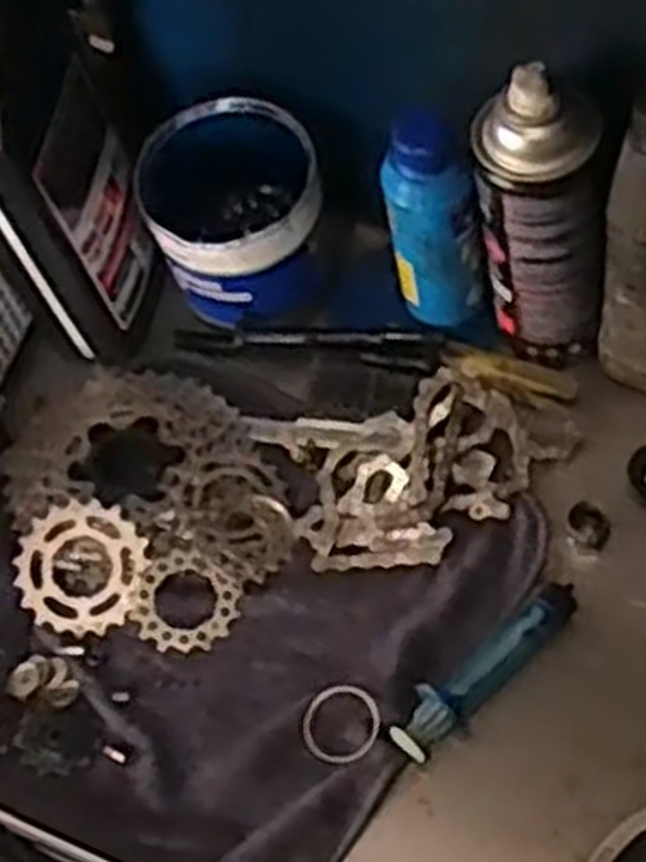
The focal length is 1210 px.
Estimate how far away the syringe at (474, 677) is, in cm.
62.9
